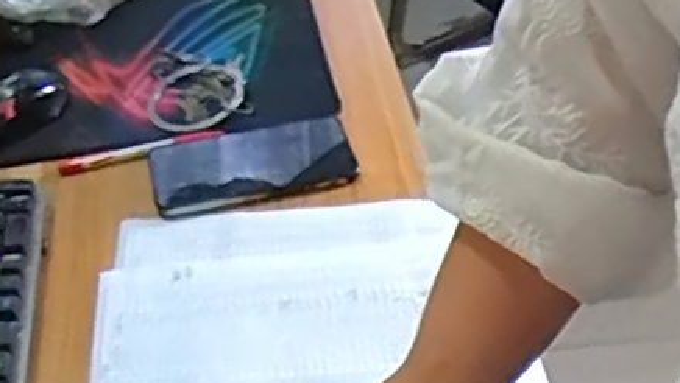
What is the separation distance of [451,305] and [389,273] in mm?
244

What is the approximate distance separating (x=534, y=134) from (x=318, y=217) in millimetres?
327

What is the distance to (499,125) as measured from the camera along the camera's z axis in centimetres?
40.8

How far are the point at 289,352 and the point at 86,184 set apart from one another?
0.810ft

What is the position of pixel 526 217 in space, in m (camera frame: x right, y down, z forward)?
(0.076, 0.011, 0.397)

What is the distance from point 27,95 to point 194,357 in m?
0.316

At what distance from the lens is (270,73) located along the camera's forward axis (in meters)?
0.849

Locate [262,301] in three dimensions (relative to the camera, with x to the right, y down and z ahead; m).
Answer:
(-0.055, 0.078, 0.659)

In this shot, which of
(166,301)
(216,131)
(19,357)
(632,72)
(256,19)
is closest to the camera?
(632,72)

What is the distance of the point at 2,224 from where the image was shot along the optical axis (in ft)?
2.162

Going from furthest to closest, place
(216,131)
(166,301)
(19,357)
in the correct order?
(216,131)
(166,301)
(19,357)

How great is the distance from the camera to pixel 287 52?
87.7cm

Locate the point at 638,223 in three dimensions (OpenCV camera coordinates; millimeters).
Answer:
(125, 13, 413)

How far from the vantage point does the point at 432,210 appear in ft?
2.339

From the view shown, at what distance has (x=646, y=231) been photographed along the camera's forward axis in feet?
1.369

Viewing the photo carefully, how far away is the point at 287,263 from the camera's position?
2.240 feet

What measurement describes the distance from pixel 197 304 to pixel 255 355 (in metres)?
0.062

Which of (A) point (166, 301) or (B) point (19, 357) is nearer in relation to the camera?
(B) point (19, 357)

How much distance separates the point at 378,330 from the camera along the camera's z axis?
2.120ft

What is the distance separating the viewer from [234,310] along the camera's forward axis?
65.4 centimetres

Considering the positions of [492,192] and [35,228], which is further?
[35,228]

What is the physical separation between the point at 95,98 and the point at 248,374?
1.103 feet

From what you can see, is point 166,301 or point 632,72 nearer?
point 632,72
